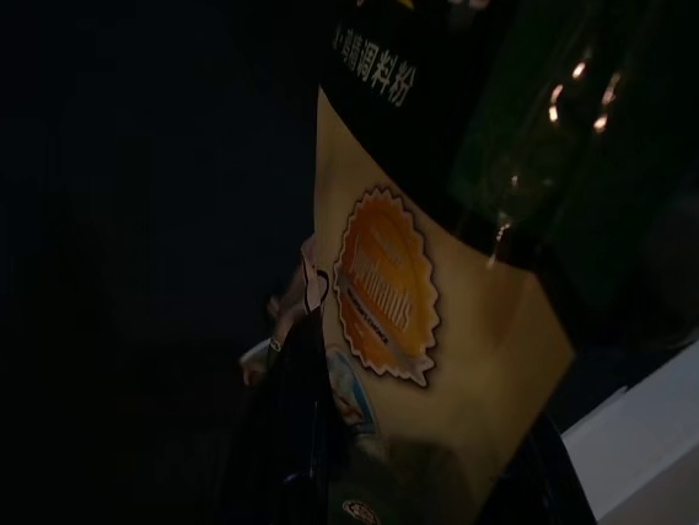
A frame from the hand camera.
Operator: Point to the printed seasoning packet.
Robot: x=437, y=288
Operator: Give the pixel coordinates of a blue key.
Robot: Not in the image.
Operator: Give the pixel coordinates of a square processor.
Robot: Not in view.
